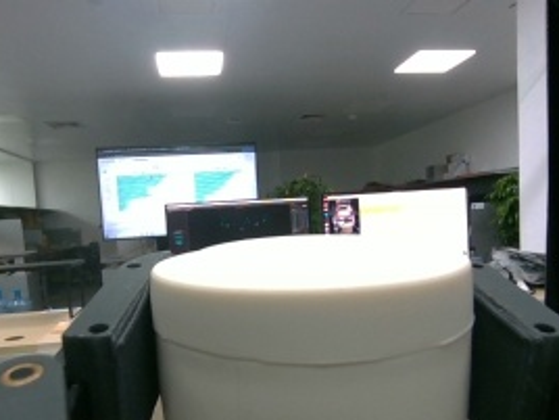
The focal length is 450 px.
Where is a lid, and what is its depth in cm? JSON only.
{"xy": [311, 356], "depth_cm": 6.0}
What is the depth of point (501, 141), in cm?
482.2
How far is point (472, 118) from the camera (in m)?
5.213
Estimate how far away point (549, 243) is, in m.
1.101
